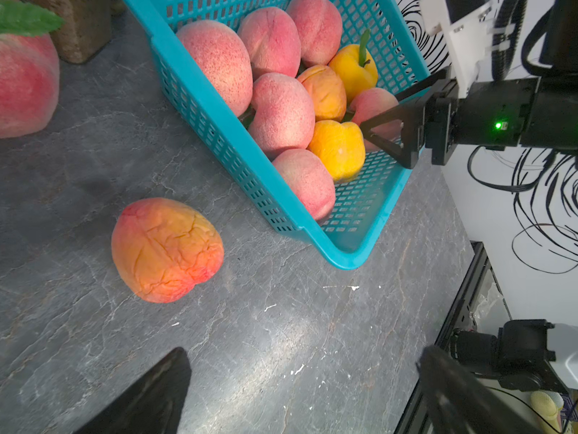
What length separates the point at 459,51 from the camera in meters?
0.21

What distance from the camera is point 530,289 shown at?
56.9 cm

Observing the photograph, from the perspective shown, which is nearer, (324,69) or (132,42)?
(132,42)

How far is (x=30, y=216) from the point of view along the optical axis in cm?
18.1

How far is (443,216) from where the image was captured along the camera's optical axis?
523 mm

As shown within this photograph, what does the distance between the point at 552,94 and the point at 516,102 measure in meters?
0.02

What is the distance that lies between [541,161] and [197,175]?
656 millimetres

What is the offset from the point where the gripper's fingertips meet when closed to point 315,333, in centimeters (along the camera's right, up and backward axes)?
(2.6, -7.9, -19.2)

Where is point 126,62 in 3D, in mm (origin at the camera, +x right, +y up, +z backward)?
(-149, 132, -234)

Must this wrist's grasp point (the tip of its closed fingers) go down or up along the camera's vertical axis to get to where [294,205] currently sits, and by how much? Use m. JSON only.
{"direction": "up", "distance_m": 0.059}

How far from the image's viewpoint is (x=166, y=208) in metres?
0.17

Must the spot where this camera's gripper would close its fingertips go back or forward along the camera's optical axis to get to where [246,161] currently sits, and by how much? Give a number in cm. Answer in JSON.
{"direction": "forward", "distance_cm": 6.8}

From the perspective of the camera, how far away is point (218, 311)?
234 millimetres

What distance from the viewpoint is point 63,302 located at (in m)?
0.18

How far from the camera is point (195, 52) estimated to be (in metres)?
0.20

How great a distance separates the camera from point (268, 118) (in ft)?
0.77

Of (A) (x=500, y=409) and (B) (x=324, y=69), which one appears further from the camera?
(B) (x=324, y=69)

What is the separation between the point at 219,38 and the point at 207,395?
281 mm

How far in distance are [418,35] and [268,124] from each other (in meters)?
0.55

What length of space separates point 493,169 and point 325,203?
1.754 ft

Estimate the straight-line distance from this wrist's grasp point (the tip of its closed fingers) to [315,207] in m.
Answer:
0.15

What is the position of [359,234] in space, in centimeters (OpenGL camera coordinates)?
(6.4, -1.5, -21.4)

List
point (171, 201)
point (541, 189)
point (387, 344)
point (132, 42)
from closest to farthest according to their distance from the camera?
point (171, 201) < point (132, 42) < point (387, 344) < point (541, 189)

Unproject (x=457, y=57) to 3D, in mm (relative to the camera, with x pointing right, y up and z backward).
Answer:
(151, 133, -208)

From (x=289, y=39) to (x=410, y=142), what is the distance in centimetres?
16.0

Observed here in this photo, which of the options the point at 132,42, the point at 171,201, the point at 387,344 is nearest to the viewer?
the point at 171,201

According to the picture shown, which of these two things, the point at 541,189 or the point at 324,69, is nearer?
the point at 324,69
